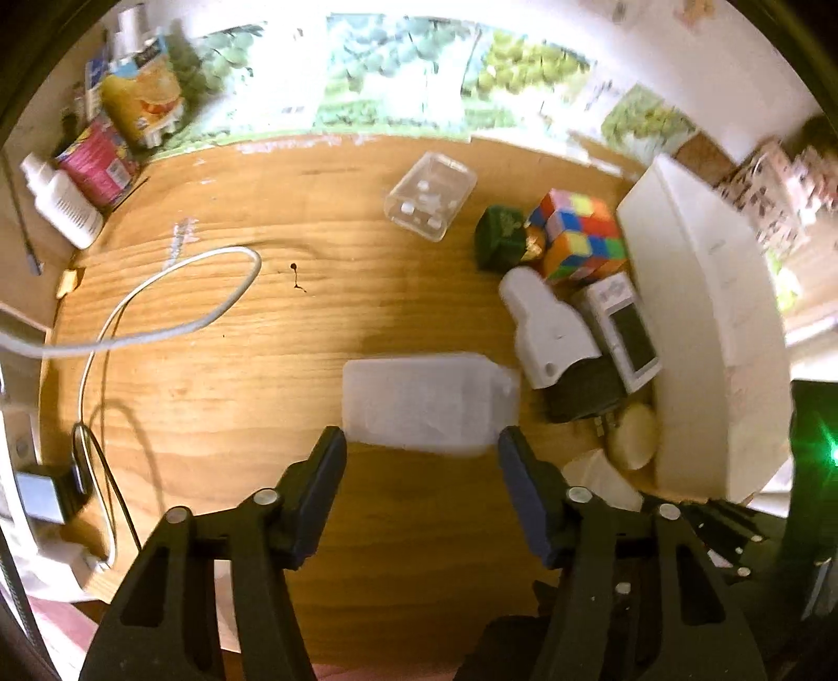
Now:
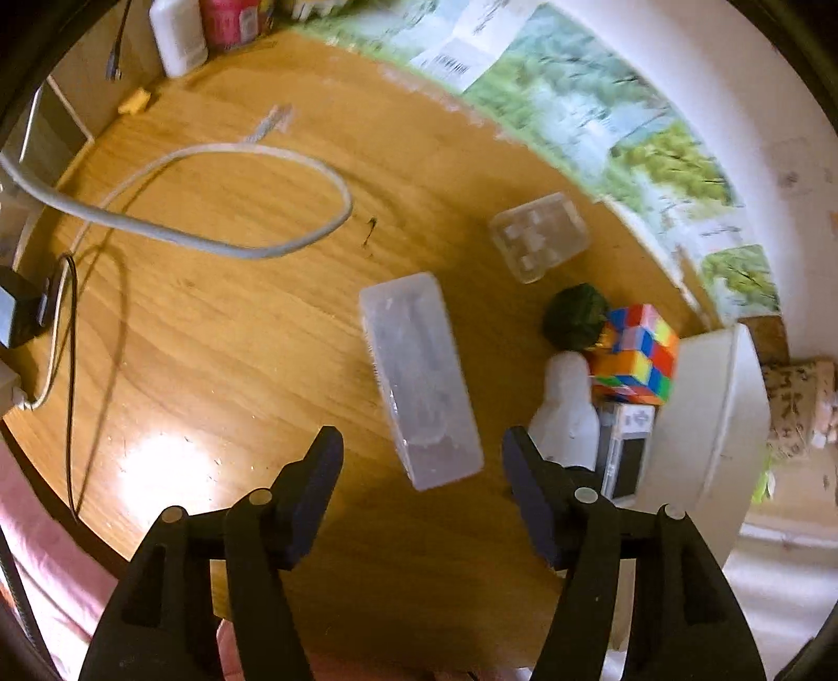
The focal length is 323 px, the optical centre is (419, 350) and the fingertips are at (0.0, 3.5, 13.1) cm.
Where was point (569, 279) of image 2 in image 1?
[477, 214]
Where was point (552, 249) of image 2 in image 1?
[449, 200]
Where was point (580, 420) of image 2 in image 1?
[558, 321]
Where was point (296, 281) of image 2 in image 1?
[260, 344]
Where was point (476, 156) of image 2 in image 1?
[348, 169]
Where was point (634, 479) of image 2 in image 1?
[646, 343]
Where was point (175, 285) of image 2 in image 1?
[172, 399]
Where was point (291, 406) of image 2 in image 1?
[306, 441]
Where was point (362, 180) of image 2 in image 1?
[269, 240]
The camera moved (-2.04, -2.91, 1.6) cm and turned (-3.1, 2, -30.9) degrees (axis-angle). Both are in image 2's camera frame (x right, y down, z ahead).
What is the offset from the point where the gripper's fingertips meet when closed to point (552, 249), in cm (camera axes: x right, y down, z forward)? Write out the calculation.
Same point in image 1: (449, 200)
Lens distortion: too large to triangulate
Depth: about 21.9 cm
Right of the camera: about 9.9 cm
Down from the camera: about -7.6 cm
From the fingertips = (right, down, depth) - fingertips = (9.9, -7.6, 21.9) - (0.0, 3.5, 13.1) = (9.9, -11.1, 8.8) cm
Between the fingers? no
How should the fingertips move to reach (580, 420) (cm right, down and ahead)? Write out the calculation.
Same point in image 1: (558, 321)
Lens distortion: too large to triangulate
Depth: about 19.4 cm
Right of the camera: about 10.8 cm
Down from the camera: about 4.7 cm
From the fingertips = (right, down, depth) - fingertips = (10.8, 4.7, 19.4) - (0.0, 3.5, 13.1) = (10.8, 1.2, 6.3) cm
Between the fingers? no
